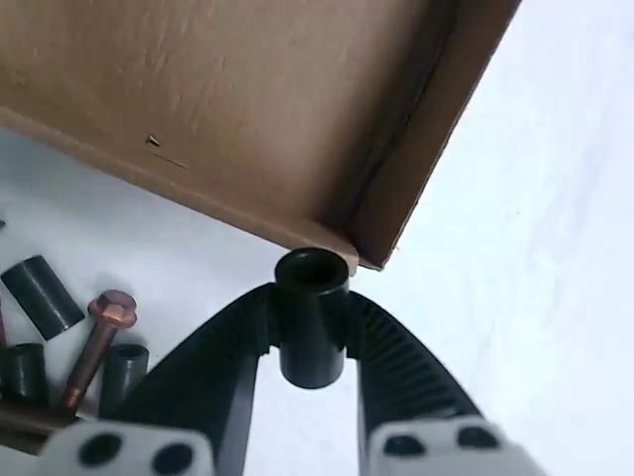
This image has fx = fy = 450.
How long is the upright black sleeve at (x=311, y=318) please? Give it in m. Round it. 0.04 meters.
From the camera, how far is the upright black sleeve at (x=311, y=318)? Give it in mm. 117 millimeters.
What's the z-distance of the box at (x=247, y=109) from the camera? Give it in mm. 185 millimeters.
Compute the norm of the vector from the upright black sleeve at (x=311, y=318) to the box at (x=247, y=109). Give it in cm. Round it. 10 centimeters.
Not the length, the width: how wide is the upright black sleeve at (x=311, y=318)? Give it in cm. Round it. 2 centimeters.
